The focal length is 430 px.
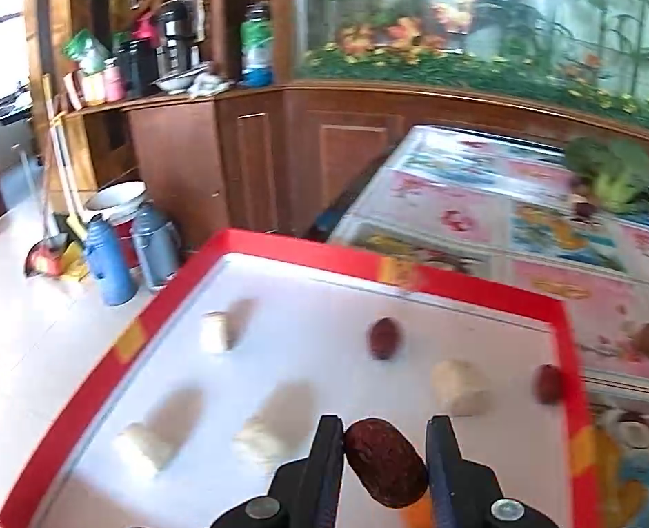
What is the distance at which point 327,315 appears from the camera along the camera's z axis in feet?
0.921

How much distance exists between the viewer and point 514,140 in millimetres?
668

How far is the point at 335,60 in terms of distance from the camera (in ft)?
4.453

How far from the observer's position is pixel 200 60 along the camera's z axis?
4.965ft

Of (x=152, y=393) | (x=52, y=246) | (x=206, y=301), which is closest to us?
(x=152, y=393)

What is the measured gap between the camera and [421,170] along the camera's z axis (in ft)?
1.735

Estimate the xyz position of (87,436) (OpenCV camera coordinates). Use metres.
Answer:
(-0.134, 0.088, 0.193)

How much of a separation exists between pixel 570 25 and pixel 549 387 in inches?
53.92

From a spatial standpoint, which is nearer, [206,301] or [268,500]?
[268,500]

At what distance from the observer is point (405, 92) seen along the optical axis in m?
1.267

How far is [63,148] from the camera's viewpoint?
166.2 cm

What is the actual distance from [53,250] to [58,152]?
0.490m

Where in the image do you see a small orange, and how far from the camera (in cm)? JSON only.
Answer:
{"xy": [419, 519], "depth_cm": 14.5}

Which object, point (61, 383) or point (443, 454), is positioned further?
point (61, 383)

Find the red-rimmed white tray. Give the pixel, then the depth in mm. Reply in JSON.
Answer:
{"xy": [318, 261], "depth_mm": 311}

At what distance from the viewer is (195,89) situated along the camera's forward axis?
4.358 feet

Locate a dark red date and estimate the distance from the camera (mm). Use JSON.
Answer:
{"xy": [385, 471], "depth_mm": 100}

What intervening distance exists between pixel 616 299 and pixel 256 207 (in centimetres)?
141.8

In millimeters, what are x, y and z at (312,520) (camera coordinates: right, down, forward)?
(-4, 50, 72)

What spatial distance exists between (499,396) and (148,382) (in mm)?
208
